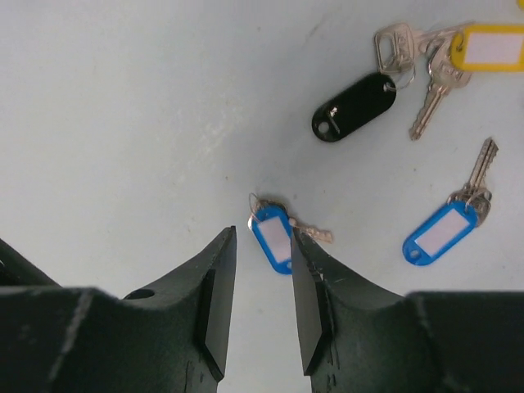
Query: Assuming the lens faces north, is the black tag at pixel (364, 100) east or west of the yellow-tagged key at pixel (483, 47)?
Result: west
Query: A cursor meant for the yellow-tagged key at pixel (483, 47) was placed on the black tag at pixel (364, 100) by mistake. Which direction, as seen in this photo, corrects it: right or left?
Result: right
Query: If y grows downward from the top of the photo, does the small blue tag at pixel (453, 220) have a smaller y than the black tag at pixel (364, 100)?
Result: no
